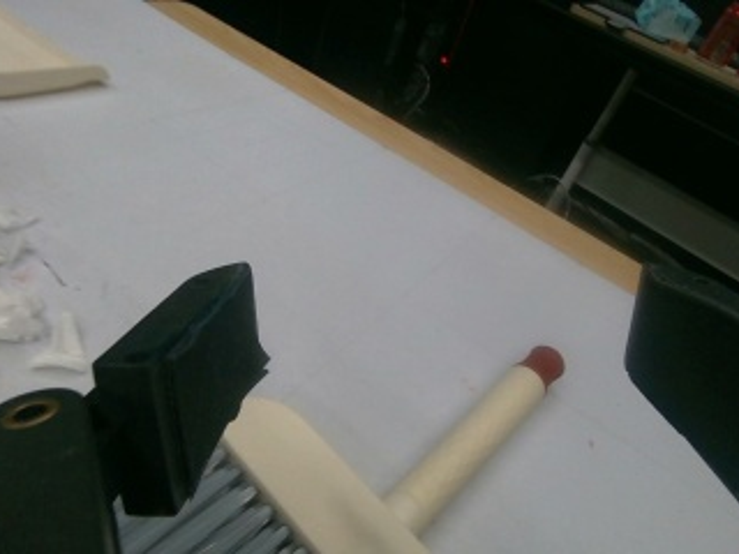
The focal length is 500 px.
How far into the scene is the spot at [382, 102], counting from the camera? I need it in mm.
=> 1740 mm.
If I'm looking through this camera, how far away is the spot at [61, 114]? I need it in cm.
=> 36.4 cm.
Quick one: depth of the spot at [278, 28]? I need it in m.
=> 1.394 m.
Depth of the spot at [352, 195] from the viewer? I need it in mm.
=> 383 mm.
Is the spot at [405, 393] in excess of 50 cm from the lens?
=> No.
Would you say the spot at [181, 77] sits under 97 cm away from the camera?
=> Yes.
